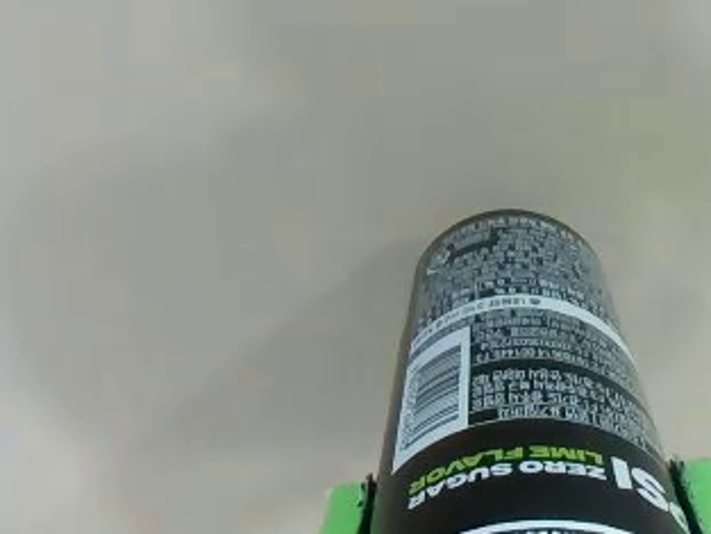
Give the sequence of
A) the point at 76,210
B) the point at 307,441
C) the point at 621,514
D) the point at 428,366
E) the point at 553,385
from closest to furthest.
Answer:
the point at 621,514, the point at 553,385, the point at 428,366, the point at 76,210, the point at 307,441

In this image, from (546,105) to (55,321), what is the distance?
0.18m

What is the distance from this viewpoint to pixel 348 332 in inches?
10.65

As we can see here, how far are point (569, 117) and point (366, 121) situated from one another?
6.0 centimetres

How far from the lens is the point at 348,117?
23.9 centimetres

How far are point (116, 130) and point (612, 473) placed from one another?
0.19 m

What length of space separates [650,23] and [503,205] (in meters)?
0.07

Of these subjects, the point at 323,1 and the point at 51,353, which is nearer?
the point at 323,1

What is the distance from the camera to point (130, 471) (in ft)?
1.00

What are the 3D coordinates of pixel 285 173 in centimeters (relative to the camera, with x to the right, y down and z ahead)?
(-2.2, -2.8, 24.9)

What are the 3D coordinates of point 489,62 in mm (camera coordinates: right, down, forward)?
(37, -59, 229)

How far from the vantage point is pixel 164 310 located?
272mm

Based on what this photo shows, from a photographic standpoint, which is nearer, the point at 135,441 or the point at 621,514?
the point at 621,514

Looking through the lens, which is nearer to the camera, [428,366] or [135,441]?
[428,366]

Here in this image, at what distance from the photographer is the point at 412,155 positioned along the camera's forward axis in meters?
0.24

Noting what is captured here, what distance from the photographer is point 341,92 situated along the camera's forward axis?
0.24 meters

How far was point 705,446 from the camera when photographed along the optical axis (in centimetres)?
28.2

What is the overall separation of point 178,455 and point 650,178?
7.65 inches

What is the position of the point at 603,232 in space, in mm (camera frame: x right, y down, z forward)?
(77, -11, 249)

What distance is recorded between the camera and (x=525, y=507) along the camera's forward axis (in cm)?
10.9

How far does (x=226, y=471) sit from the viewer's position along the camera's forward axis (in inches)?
11.81

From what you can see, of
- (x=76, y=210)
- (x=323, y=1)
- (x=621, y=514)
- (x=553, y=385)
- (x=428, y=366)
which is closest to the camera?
(x=621, y=514)

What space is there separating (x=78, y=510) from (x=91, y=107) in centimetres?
16.5
